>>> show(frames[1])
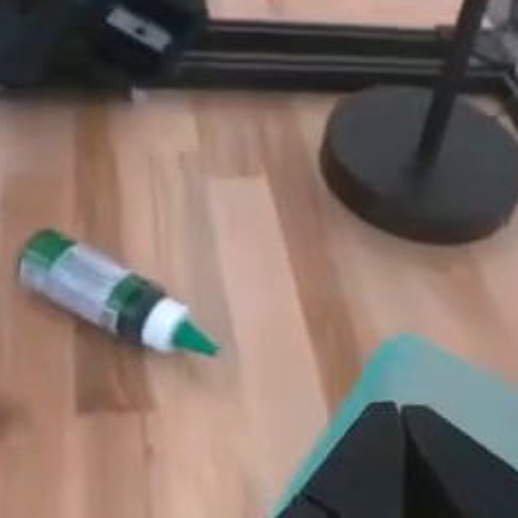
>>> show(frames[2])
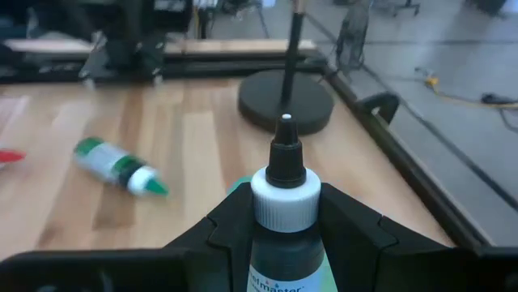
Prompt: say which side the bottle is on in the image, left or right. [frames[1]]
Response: Left

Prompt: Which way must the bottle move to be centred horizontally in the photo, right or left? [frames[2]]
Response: Right

